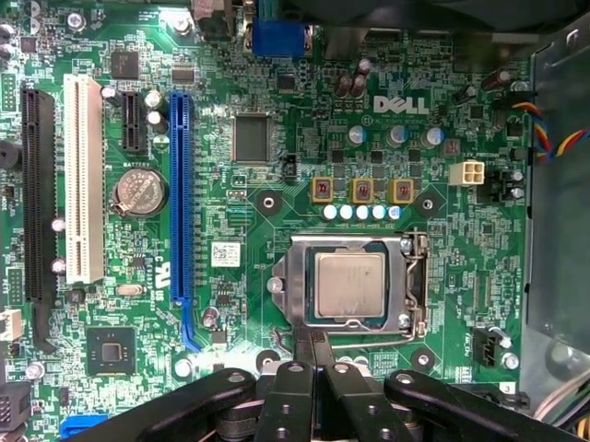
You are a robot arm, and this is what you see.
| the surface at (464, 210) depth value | 17.5 cm |
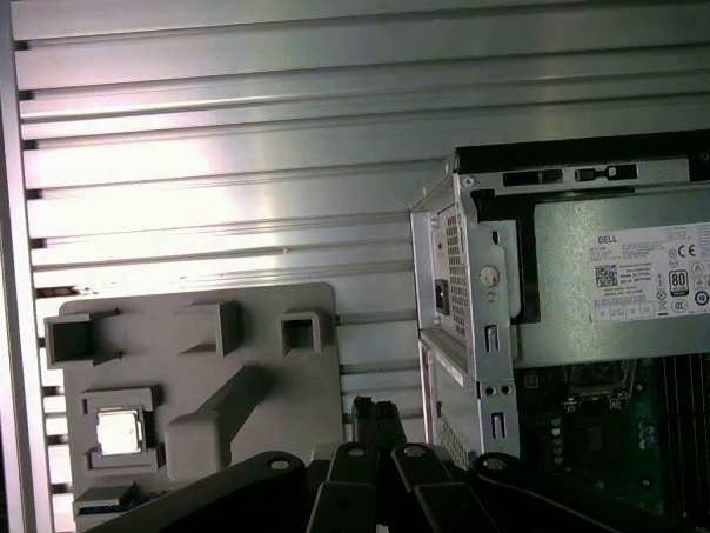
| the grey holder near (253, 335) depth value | 36.8 cm |
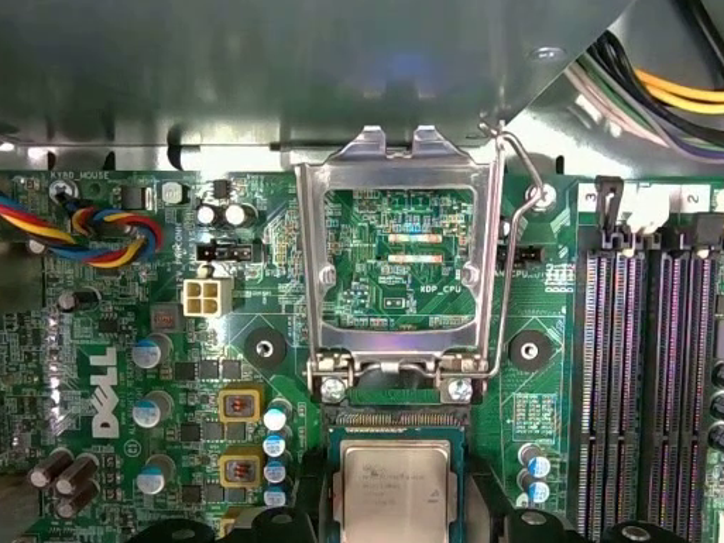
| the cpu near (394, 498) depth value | 14.9 cm |
